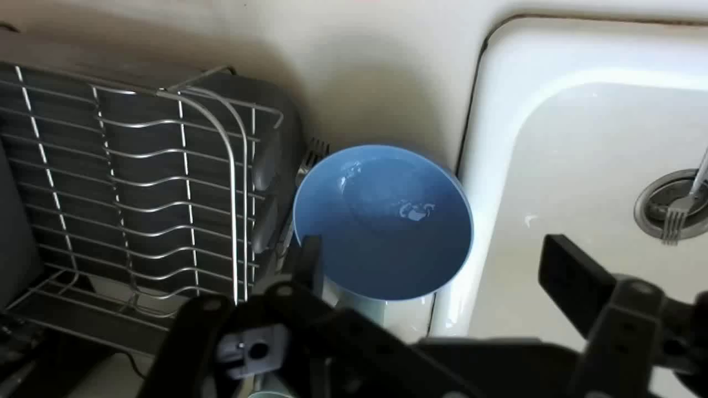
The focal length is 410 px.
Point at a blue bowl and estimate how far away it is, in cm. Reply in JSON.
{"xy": [386, 221], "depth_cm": 44.7}
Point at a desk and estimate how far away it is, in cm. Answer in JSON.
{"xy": [375, 99], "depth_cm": 38.6}
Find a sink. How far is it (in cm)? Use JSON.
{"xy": [580, 155], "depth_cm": 55.2}
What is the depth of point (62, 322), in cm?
48.6
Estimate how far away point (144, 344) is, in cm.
47.3
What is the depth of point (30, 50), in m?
0.365
